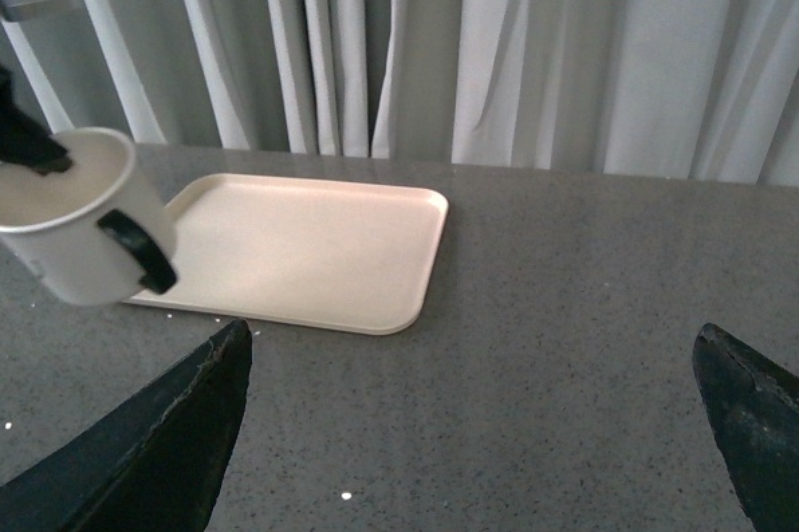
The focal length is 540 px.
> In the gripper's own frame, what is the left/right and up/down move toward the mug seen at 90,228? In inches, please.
8.2 inches to the left, 3.6 inches down
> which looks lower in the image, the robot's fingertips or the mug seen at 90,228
the robot's fingertips
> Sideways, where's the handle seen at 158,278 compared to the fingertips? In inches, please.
7.3 inches to the left
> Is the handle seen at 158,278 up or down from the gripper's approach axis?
down
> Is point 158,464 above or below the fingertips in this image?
below
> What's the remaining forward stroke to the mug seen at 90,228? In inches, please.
7.4 inches
